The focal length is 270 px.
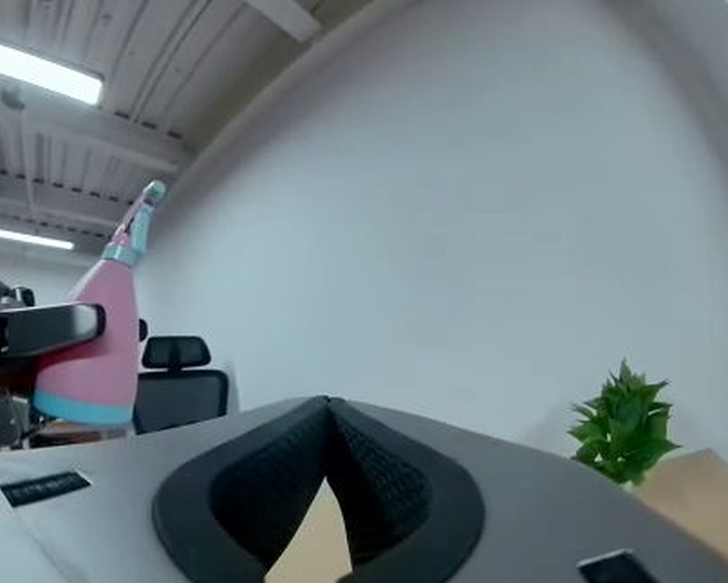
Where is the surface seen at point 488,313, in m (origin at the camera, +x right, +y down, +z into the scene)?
(0.416, 0.077, 0.892)

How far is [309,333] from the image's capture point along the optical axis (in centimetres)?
133.9

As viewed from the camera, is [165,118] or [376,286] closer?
[376,286]

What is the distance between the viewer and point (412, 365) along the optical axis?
1036mm

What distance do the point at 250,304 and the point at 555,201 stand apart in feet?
5.389

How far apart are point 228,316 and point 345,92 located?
5.412 feet

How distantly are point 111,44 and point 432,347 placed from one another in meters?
3.023

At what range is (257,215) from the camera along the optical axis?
5.467 feet

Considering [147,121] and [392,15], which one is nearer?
[392,15]

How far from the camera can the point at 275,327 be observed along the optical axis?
149.2cm

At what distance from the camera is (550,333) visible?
30.70 inches

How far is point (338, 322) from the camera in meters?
1.245

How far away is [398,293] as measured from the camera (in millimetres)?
1086

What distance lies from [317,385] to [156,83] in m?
2.803

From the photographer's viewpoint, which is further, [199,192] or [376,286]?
[199,192]

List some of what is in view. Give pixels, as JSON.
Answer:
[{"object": "spray bottle", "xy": [112, 333]}]

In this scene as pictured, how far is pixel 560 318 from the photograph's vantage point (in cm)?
76.2

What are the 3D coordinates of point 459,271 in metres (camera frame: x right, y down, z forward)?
(0.340, -0.066, 0.955)
